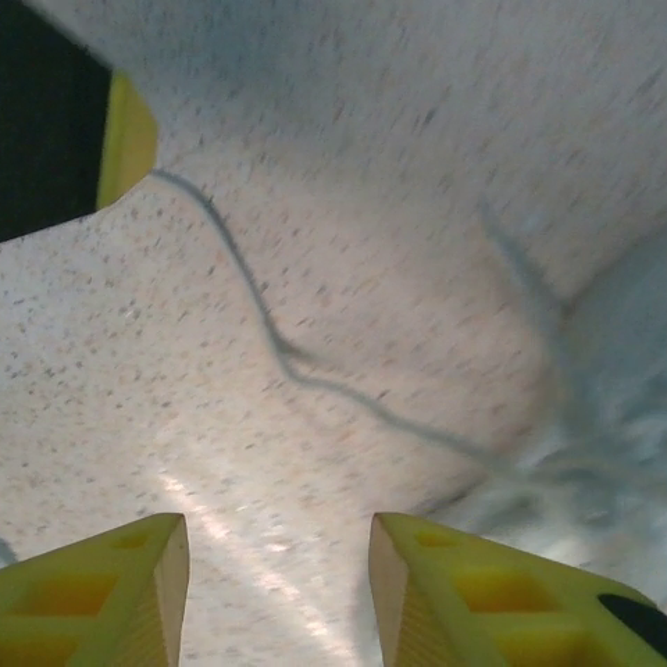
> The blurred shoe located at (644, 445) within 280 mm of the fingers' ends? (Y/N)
Y
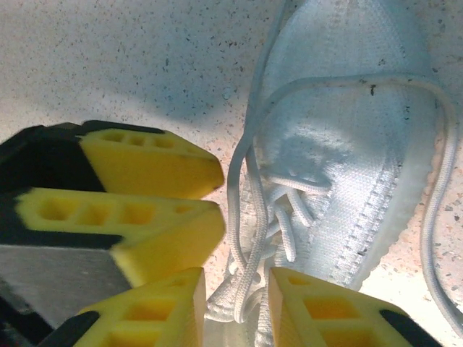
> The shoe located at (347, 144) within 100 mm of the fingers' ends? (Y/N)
Y
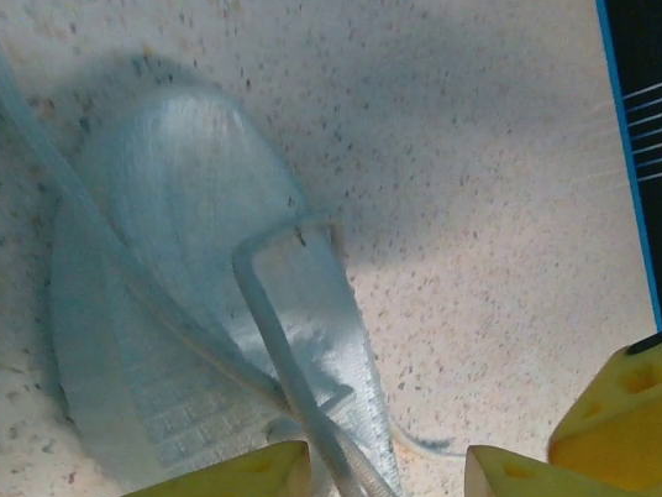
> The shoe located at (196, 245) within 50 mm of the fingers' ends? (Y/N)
N
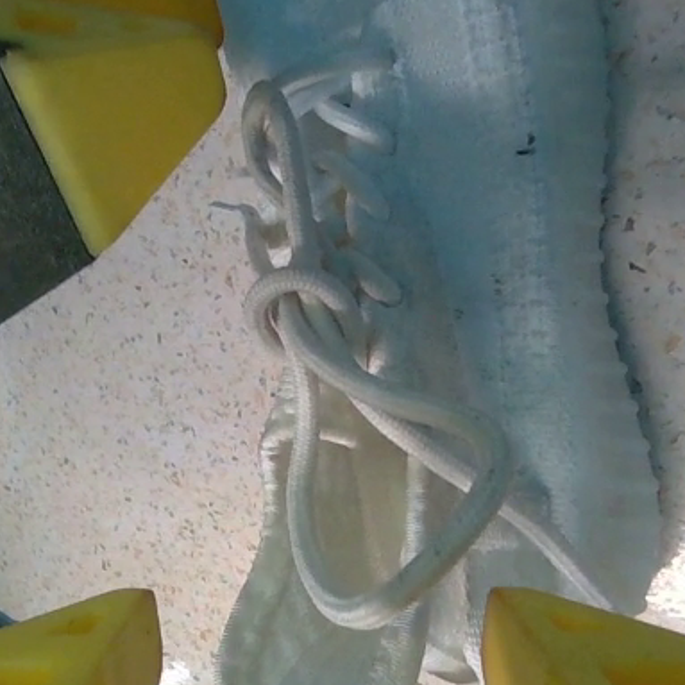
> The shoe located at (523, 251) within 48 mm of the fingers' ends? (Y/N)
N
